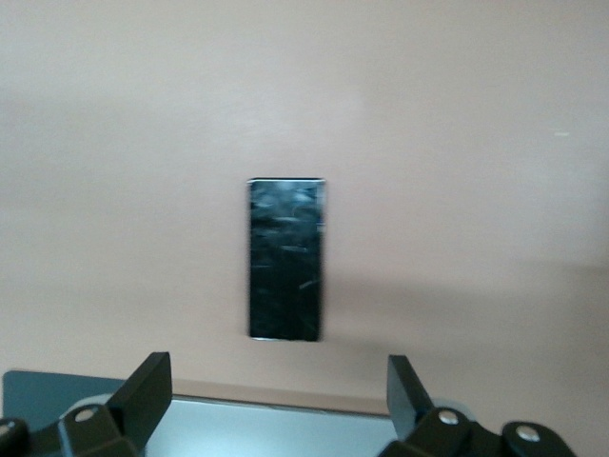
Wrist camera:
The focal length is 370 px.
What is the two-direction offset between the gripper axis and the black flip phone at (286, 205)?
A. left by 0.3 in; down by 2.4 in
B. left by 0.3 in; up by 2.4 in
B. left by 0.3 in; up by 2.4 in
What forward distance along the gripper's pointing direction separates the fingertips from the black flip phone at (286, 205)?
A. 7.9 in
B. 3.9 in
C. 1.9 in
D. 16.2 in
A. 7.9 in
